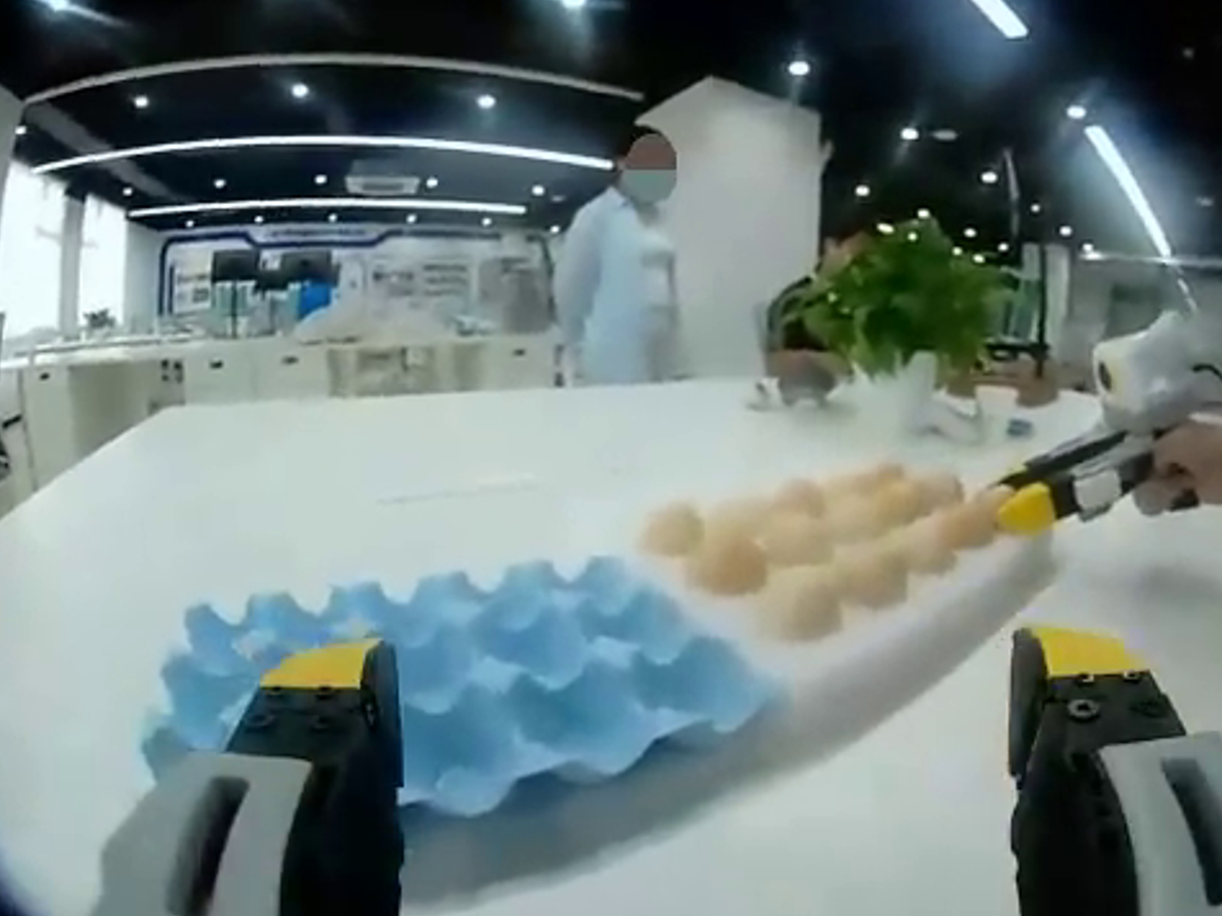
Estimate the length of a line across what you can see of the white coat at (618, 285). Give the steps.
Real size ≈ 42.6 cm
Opposite edges: (553, 290), (674, 282)
Size in the image = √((674 − 553)² + (290 − 282)²) = 121 px
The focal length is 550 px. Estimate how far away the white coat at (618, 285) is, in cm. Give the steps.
Distance from the camera = focal length × real size / size in the image = 550 × 42.6 / 121 = 193.6 cm
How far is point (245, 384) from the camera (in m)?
1.892
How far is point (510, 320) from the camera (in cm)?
338.2
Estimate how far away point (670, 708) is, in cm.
16.2
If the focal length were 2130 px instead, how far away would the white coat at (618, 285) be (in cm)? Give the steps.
Distance from the camera = focal length × real size / size in the image = 2130 × 42.6 / 121 = 749.9 cm
